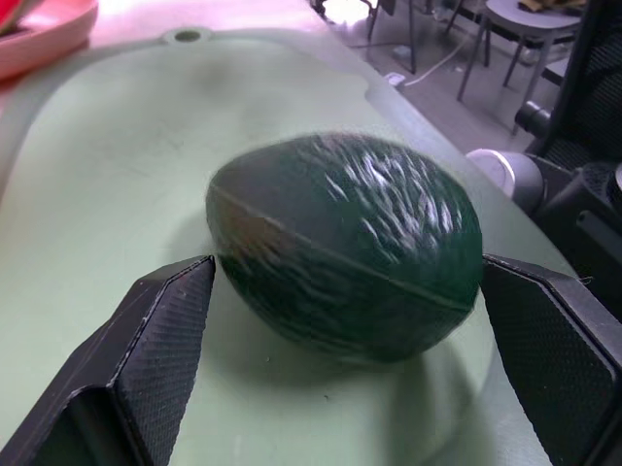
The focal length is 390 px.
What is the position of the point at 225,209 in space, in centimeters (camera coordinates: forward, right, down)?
(9.3, -2.1, -0.7)

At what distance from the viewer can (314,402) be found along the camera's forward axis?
0.332 ft

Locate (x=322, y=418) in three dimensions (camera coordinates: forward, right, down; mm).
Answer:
(99, 3, 47)

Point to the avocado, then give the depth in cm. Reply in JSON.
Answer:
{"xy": [345, 248], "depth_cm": 7.8}

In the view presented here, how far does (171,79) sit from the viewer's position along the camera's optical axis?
23.6 centimetres

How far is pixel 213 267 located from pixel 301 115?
5.02 inches

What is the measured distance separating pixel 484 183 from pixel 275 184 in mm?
112

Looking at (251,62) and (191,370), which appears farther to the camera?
(251,62)

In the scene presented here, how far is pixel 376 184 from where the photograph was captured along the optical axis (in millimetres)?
87

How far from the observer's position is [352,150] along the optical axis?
0.312 feet

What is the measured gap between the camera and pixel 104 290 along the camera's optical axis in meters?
0.123

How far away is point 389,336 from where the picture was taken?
0.083 meters

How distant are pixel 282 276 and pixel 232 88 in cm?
17.9

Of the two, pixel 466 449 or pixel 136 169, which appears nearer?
pixel 466 449

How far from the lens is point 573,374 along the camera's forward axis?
0.064 m

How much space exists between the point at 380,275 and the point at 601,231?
25.6 centimetres

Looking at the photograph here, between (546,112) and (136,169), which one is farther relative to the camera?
(546,112)

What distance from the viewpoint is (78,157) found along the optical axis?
176 mm
